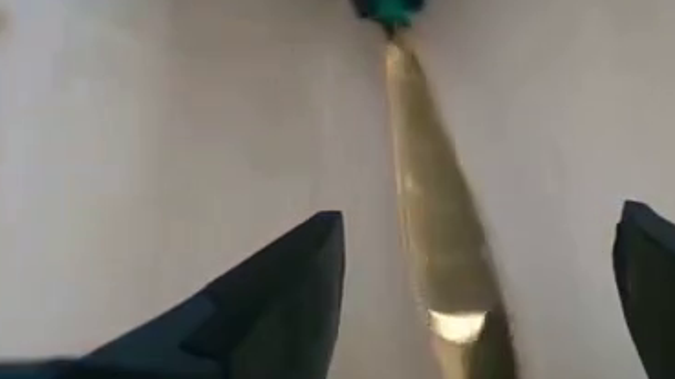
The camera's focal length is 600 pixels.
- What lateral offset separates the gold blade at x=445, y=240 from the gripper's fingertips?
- 0.006 meters to the left
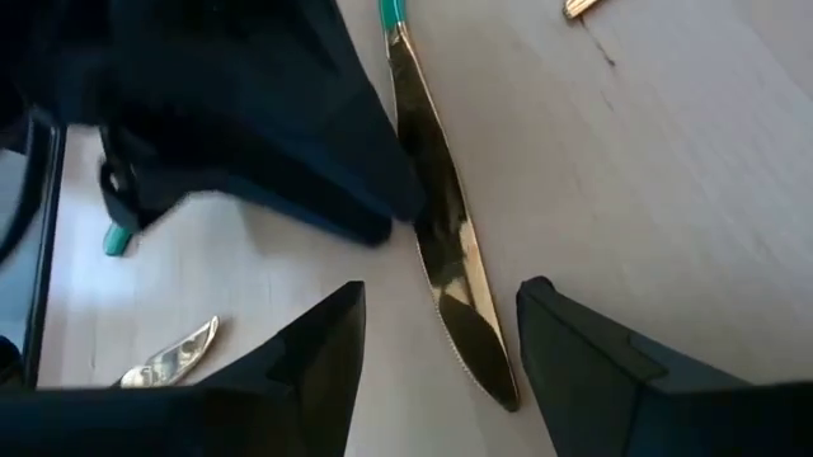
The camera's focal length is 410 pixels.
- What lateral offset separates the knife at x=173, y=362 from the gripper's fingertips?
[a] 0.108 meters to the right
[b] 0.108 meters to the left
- b
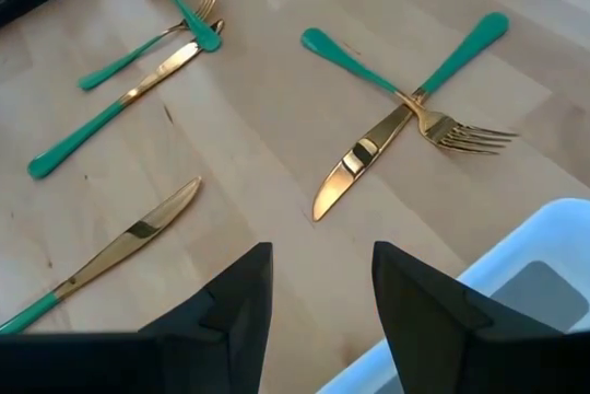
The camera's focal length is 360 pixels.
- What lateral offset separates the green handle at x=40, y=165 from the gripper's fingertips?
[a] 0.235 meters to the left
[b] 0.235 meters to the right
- a
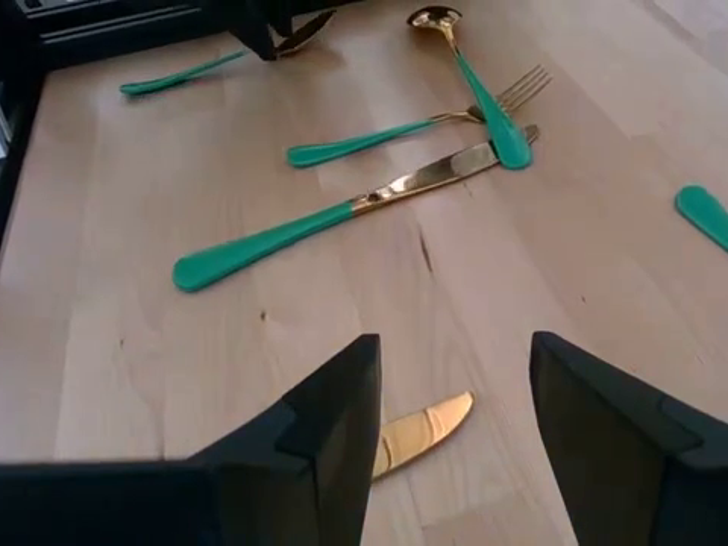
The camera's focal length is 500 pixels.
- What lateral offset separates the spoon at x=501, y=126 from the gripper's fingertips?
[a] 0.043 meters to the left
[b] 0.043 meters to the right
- b
